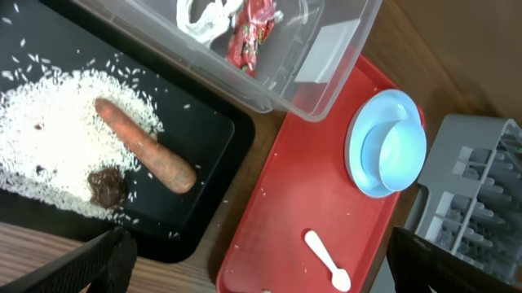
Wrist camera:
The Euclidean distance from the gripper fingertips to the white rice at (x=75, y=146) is 9.8 inches.
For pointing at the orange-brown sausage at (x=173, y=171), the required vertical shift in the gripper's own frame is down.
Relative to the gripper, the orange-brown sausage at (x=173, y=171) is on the left.
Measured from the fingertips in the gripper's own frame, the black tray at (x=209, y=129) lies 2.5 inches to the left, 1.9 inches down and 8.9 inches forward.
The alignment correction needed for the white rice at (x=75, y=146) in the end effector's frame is 7.2 inches to the left and 1.6 inches down.
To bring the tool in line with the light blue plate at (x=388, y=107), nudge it right.
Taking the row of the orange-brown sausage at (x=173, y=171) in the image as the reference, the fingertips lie below it.
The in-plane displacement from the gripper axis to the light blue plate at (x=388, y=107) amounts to 8.6 inches to the right and 2.5 inches down.
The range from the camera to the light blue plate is 17.8 inches.
